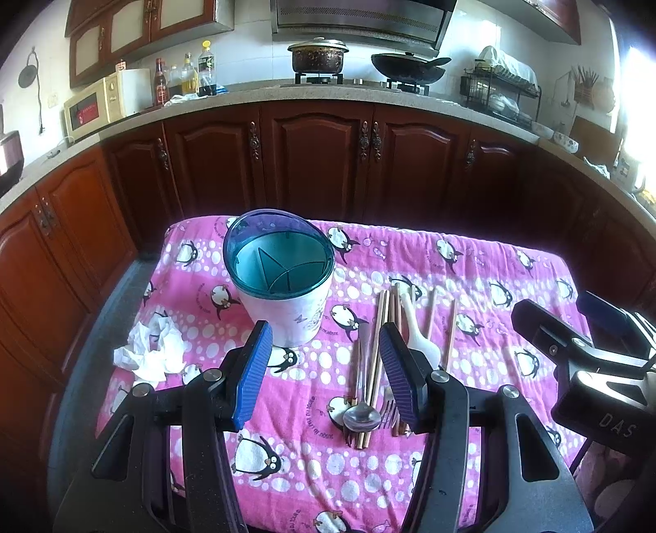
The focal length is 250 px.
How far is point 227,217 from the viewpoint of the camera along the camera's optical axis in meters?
0.450

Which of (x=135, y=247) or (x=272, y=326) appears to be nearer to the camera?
(x=272, y=326)

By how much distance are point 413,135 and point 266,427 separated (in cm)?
95.5

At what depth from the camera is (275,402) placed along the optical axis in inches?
10.14

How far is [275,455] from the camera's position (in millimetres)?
208

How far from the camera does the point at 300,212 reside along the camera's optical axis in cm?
103.1

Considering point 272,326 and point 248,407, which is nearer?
point 248,407

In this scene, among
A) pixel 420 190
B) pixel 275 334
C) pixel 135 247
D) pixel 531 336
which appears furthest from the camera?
pixel 135 247

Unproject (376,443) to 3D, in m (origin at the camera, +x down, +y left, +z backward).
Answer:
(0.189, -0.057, -0.222)

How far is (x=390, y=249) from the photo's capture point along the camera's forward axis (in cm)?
41.6

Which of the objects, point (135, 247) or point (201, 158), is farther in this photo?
point (135, 247)

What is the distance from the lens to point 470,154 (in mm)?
824

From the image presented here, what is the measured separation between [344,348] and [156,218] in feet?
3.719

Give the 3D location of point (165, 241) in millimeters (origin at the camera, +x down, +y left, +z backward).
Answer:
(-55, 326, -446)

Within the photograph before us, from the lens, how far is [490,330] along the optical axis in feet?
1.089

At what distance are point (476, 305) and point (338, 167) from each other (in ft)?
2.357

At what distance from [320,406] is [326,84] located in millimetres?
1032

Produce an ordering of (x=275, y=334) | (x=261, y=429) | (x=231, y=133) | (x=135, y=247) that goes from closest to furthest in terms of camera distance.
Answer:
(x=261, y=429) → (x=275, y=334) → (x=231, y=133) → (x=135, y=247)

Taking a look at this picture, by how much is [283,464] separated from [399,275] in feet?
1.076

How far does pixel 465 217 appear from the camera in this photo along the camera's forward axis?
1027mm

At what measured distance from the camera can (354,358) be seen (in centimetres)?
30.7

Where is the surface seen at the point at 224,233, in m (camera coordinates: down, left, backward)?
(-0.064, 0.180, -0.430)

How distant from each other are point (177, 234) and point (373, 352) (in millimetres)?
421
